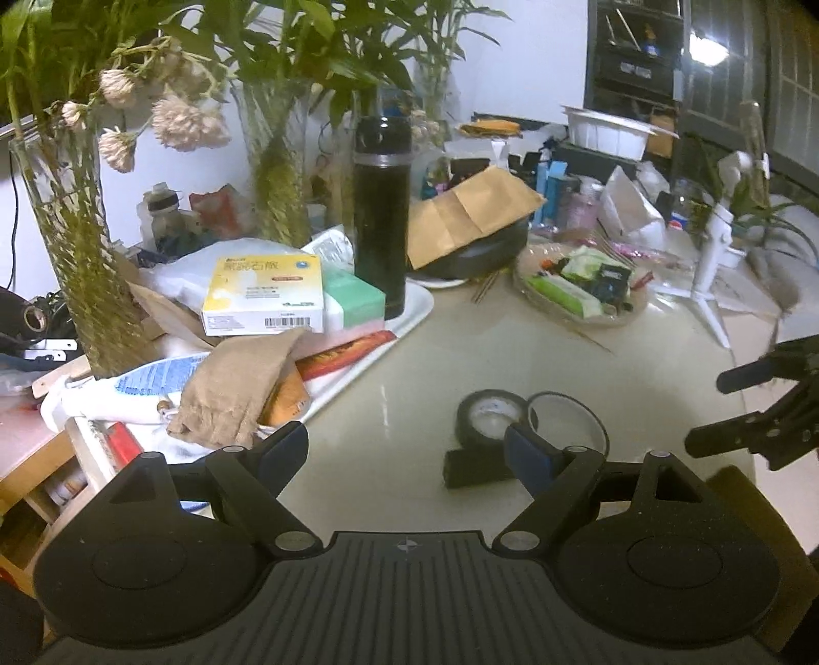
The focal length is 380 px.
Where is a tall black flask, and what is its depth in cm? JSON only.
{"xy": [382, 158], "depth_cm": 36.5}
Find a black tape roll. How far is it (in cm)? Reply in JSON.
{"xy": [476, 428], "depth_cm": 32.4}
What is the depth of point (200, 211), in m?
0.682
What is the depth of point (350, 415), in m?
0.348
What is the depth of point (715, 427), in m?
0.161
